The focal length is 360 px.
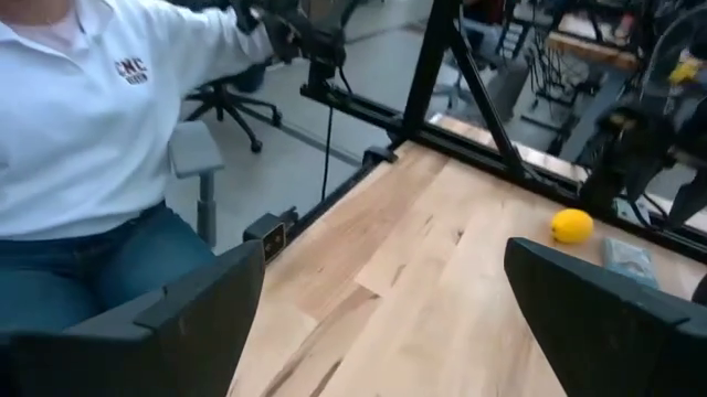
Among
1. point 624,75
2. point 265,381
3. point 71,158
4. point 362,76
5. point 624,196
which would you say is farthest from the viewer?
point 362,76

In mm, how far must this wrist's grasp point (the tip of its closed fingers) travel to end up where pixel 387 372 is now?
293

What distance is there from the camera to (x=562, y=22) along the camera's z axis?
1951 millimetres

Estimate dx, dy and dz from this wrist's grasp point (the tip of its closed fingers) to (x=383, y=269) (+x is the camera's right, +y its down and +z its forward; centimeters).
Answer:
(3.0, 7.6, 35.1)

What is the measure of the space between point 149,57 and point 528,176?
0.705 meters

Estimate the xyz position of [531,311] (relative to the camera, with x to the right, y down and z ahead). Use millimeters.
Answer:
(47, 30, 92)

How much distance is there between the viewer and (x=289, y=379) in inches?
13.16

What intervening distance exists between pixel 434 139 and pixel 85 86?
607 millimetres

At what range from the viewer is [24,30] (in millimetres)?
479

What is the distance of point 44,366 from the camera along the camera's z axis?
0.127 ft

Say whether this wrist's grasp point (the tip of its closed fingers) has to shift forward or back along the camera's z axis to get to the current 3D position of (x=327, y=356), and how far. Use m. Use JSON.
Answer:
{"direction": "forward", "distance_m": 0.249}

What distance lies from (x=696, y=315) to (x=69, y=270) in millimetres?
795

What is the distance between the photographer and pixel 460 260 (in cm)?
49.5

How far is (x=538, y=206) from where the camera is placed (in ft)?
2.057

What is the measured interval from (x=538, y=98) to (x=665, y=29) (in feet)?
9.750

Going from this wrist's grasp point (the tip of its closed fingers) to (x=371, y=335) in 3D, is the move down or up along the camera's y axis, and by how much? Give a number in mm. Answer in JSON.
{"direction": "down", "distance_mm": 132}

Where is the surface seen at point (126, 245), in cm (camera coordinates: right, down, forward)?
(-42.5, 9.3, 66.9)

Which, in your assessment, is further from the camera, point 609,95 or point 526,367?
point 609,95

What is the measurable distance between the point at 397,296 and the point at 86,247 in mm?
566

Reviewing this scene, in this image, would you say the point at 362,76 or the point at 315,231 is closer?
the point at 315,231

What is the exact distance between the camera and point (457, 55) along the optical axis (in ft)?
2.032

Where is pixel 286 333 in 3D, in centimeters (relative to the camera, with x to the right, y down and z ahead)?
(-6.8, 14.3, 37.0)

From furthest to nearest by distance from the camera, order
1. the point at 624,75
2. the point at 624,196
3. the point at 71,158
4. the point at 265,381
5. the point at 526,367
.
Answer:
the point at 624,75 > the point at 624,196 > the point at 71,158 > the point at 526,367 > the point at 265,381

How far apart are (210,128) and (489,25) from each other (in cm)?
184.5

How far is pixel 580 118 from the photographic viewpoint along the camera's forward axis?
2.037 meters

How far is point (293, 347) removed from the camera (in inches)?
14.15

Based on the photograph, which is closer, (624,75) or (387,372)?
(387,372)
